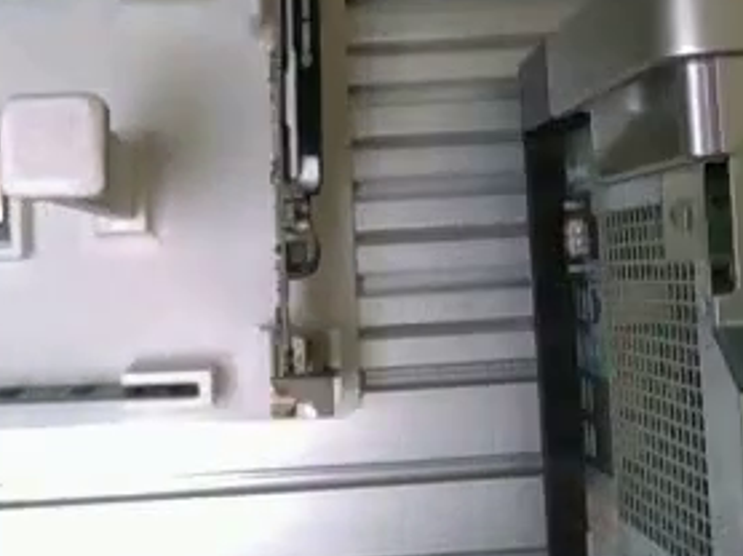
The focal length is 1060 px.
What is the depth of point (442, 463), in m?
0.439
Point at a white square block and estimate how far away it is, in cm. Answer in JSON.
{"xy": [54, 137], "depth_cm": 28.9}
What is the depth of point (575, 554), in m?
0.424
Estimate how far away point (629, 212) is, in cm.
35.1
